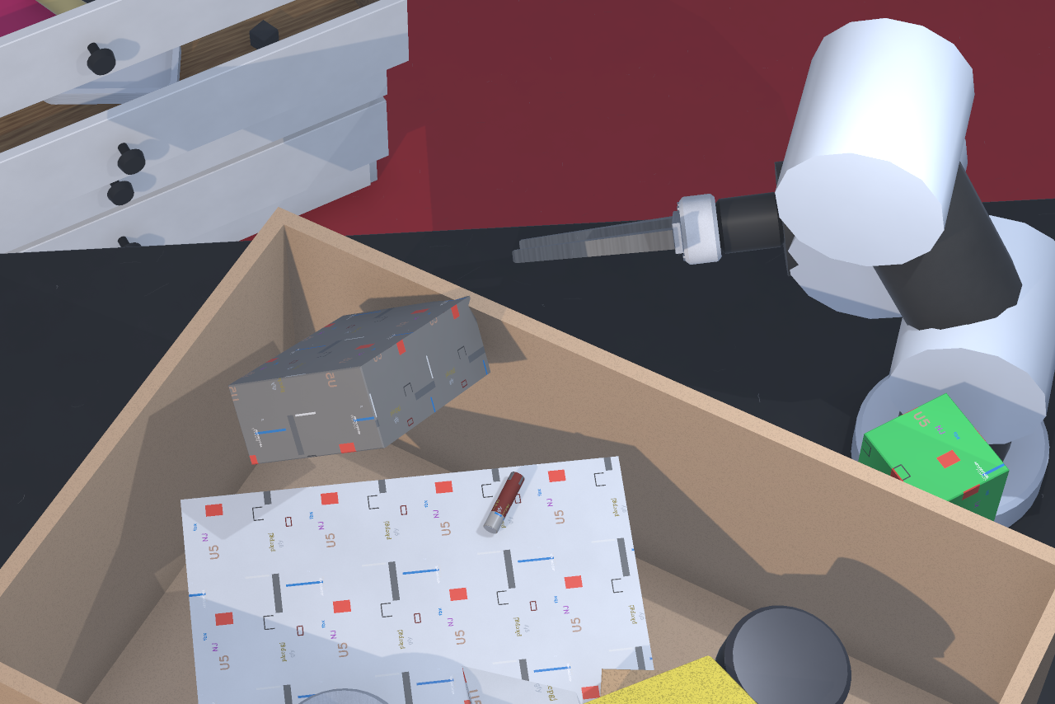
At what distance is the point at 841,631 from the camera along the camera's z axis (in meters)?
1.830

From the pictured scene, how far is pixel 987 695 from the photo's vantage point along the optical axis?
1.798 metres

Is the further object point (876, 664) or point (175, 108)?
point (175, 108)

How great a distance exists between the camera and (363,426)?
1644 mm

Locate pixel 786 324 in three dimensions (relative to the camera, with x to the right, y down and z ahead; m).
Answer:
(0.202, -0.022, 2.025)

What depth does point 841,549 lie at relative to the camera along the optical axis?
1.752m

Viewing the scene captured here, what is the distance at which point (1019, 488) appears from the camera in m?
1.897

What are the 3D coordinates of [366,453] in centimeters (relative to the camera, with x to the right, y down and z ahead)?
(-12.1, 7.6, 194.5)

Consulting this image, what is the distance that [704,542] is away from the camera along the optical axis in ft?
6.014

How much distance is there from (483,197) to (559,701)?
1.362m

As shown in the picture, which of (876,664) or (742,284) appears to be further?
(742,284)

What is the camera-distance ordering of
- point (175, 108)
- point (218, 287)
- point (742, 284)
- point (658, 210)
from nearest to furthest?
point (218, 287) < point (742, 284) < point (175, 108) < point (658, 210)

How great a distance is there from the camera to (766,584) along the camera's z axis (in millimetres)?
1833

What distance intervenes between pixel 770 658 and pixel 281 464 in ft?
1.480

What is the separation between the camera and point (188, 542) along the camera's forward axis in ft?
5.635

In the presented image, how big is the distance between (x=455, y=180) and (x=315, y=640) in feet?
4.470

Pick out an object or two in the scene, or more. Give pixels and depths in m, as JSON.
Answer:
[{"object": "battery", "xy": [504, 502], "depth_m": 1.735}]

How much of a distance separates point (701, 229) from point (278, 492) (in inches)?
14.08
